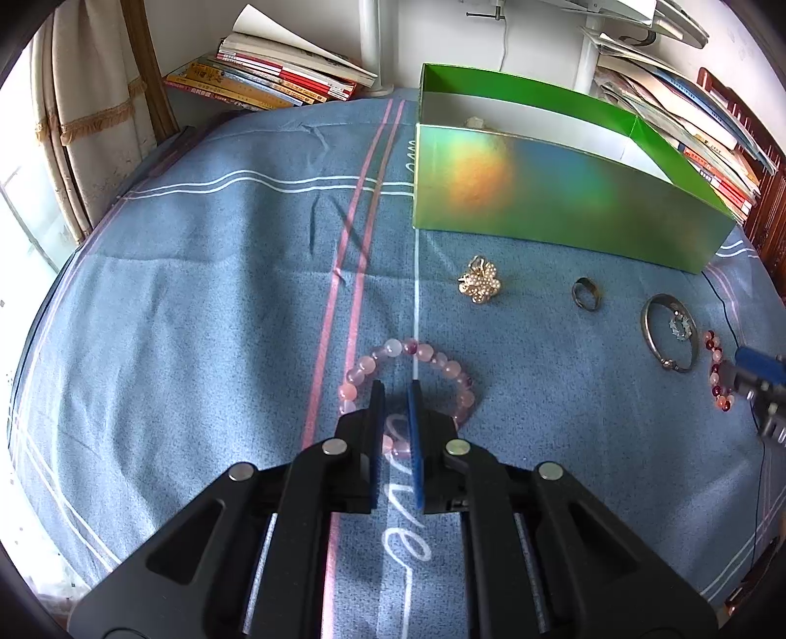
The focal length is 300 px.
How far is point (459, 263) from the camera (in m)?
0.174
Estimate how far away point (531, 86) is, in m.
0.233
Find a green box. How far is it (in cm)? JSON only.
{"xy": [564, 196], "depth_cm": 14.7}
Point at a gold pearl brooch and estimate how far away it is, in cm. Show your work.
Position in the image: (480, 286)
Edges: (469, 297), (494, 264)
Apparent size = √((494 - 469)² + (297 - 264)²) = 41 px
Actual size ≈ 2.2 cm
Distance = focal length · actual size / apparent size = 300 · 2.2 / 41 = 16.1 cm
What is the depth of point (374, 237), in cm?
18.7
